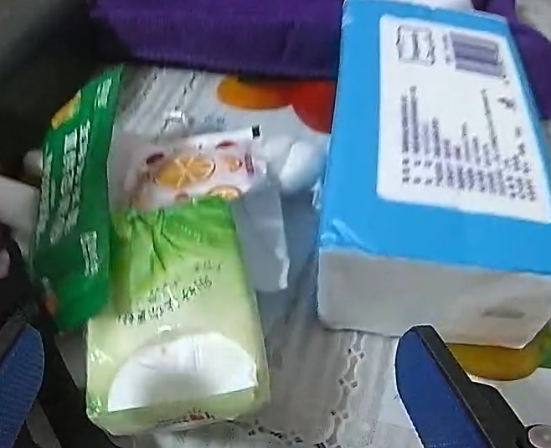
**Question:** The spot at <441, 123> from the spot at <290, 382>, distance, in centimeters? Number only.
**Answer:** 11.0

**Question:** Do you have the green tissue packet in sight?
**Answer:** yes

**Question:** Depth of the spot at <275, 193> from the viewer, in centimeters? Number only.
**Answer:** 21.0

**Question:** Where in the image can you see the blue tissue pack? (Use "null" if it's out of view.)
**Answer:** <444, 157>

